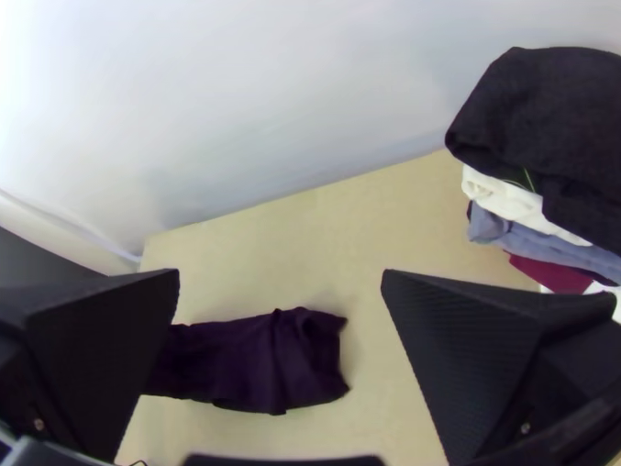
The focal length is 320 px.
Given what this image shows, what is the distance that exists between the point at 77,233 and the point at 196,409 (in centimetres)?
95.5

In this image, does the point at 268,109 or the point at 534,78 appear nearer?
the point at 534,78

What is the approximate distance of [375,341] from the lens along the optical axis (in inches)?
15.99

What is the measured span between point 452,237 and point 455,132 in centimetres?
20.0

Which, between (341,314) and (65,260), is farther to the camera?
(65,260)

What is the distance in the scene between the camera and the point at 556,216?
0.18 meters

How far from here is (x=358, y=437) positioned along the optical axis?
1.180ft

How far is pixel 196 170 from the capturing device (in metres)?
0.66

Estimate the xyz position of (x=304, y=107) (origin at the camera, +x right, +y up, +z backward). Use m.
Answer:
(-0.009, 0.208, -0.496)

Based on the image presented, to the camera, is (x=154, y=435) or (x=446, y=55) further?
(x=154, y=435)

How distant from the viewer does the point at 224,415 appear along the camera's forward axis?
0.49m

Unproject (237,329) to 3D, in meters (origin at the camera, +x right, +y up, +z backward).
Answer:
(-0.128, -0.176, -0.536)

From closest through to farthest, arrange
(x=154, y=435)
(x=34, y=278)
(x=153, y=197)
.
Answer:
1. (x=154, y=435)
2. (x=153, y=197)
3. (x=34, y=278)

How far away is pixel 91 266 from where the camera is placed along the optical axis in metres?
1.44

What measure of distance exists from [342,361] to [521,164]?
1.111 ft

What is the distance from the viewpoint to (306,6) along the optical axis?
326 mm

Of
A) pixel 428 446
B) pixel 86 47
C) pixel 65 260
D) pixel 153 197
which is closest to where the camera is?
pixel 428 446

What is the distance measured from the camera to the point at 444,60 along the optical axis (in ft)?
1.26

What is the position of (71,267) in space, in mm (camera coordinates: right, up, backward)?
(-1335, -238, -1397)

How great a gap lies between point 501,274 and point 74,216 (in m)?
1.23

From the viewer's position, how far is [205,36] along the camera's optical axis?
364mm

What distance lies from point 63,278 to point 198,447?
144.5cm

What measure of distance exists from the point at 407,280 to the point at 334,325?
36.1 cm
